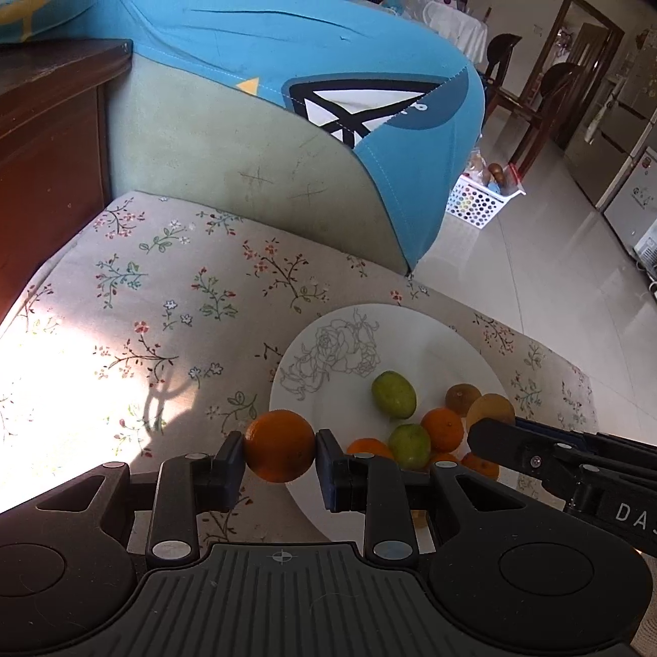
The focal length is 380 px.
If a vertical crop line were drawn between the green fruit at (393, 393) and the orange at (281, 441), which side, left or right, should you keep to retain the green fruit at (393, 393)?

right

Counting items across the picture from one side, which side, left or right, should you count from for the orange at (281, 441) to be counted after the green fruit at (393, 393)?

right

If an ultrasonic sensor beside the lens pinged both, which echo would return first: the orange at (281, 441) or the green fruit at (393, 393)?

the orange

